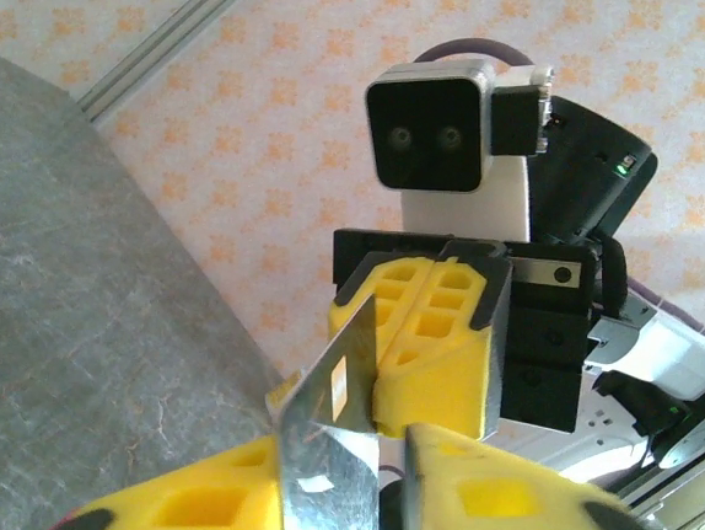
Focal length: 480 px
Query: Pixel 171,22 closer than 2000mm to the lens? (yes/no)
Result: Yes
Query: Tell me how far it is between pixel 288,352 and pixel 55,110. Measure in millimeters.
Result: Pixel 288,352 and pixel 55,110 sit about 502mm from each other.
Query: What's the camera's distance to pixel 504,271? Measure in millimeters.
Result: The scene depth at pixel 504,271 is 155mm.
Query: distance from camera to pixel 28,496? Measure in millimeters.
Result: Pixel 28,496 lies at roughly 277mm from the camera.
Query: How long would a straight line from pixel 292,282 to pixel 171,22 be? Measure in millimeters.
Result: The 3D distance between pixel 292,282 and pixel 171,22 comes to 482mm.
